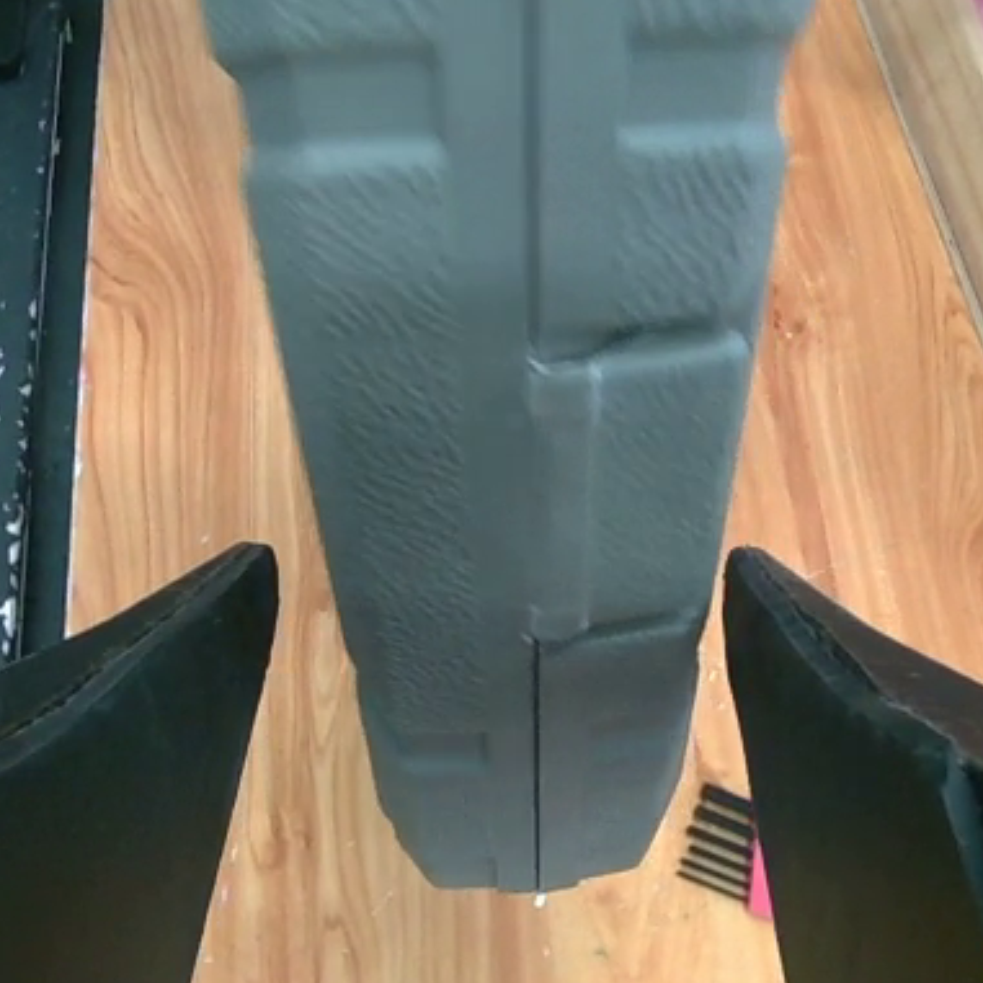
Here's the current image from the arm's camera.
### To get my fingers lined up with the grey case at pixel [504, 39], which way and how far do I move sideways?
right 4 millimetres

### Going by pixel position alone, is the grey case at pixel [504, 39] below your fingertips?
no

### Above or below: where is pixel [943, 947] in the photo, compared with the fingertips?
below

